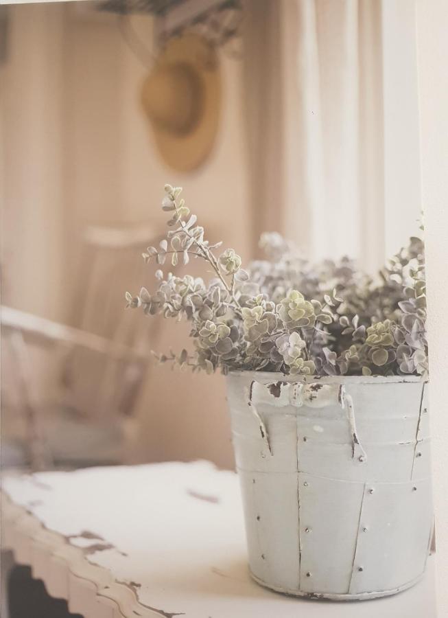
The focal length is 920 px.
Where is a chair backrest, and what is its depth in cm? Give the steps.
Position in the image: (108, 318)
Endpoints: (99, 415), (118, 228)
Size in the image = √((118 - 99)² + (415 - 228)²) = 188 px
True size ≈ 47.6 cm
Depth = focal length × true size / size in the image = 920 × 47.6 / 188 = 232.9 cm
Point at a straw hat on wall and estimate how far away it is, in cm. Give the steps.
Position in the image: (184, 101)
Endpoints: (181, 170), (186, 34)
Size in the image = √((186 - 181)² + (170 - 34)²) = 136 px
True size ≈ 35.9 cm
Depth = focal length × true size / size in the image = 920 × 35.9 / 136 = 242.9 cm
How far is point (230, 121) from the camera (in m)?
2.432
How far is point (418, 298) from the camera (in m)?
1.566
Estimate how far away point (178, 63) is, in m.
2.419
